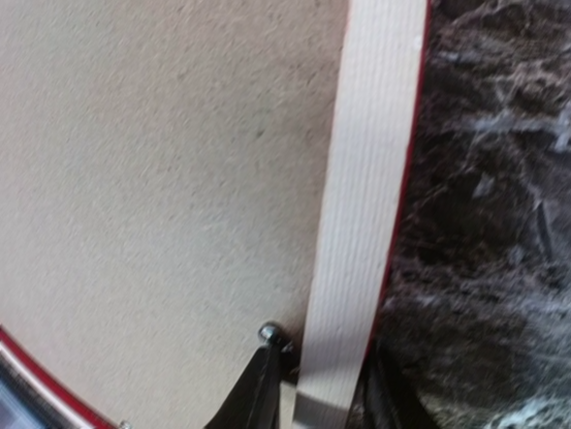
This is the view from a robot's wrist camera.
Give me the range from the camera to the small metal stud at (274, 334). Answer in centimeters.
From the lens, the small metal stud at (274, 334) is about 9.8 cm away.
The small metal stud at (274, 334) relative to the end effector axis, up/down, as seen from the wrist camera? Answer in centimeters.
The TCP, moving up or down in the tool frame to center on the small metal stud at (274, 334), needs to go 0.4 cm up.
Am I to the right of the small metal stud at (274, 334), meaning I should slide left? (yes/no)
Yes.
